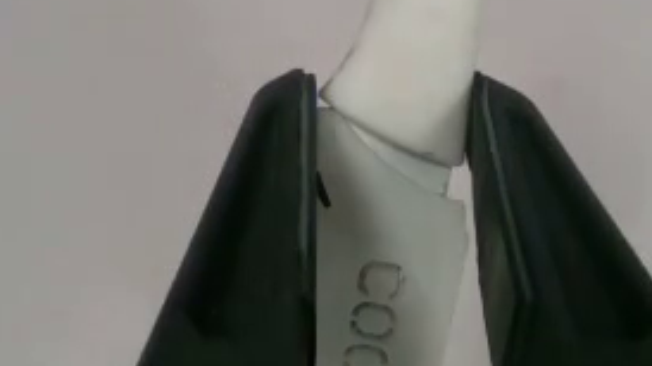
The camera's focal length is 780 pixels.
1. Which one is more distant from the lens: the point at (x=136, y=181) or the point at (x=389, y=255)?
the point at (x=136, y=181)
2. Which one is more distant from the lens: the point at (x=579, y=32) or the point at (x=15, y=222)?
the point at (x=579, y=32)
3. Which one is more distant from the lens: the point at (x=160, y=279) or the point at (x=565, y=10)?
the point at (x=565, y=10)
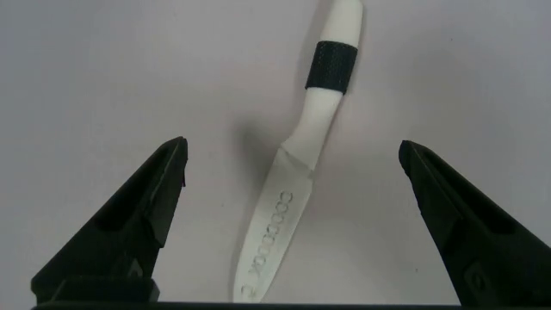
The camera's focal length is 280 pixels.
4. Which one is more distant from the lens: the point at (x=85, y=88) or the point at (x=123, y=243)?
the point at (x=85, y=88)
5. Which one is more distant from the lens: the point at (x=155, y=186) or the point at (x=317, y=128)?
the point at (x=317, y=128)
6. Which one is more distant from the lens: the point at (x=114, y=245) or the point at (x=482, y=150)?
the point at (x=482, y=150)
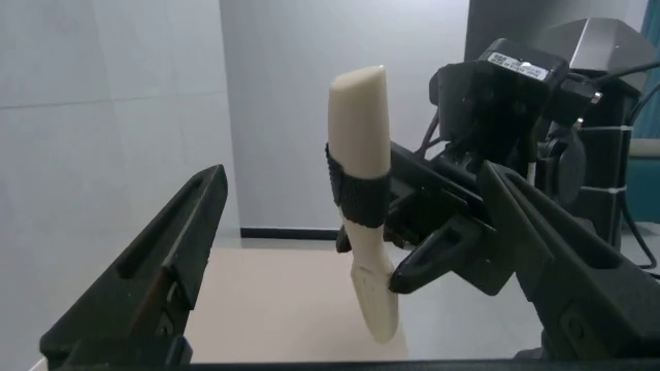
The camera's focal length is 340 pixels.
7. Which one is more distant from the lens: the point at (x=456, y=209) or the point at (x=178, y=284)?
the point at (x=456, y=209)
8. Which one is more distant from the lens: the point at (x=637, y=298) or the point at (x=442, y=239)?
the point at (x=442, y=239)
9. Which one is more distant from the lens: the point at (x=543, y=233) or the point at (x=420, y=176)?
the point at (x=420, y=176)
